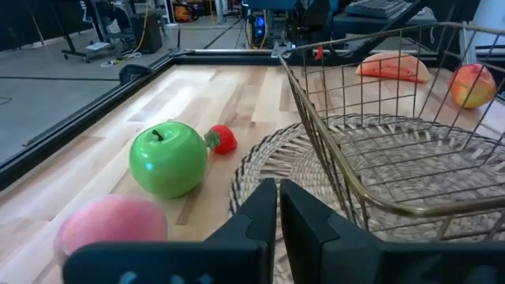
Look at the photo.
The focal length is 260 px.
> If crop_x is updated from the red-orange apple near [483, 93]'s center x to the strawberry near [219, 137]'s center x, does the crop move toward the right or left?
left
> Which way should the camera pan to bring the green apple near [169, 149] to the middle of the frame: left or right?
left
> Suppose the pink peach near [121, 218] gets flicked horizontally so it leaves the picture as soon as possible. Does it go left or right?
left
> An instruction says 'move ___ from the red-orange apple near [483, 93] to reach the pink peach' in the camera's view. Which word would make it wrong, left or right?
right
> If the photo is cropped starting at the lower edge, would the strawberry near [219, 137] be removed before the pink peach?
no
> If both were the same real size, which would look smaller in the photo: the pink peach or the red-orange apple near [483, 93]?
the red-orange apple
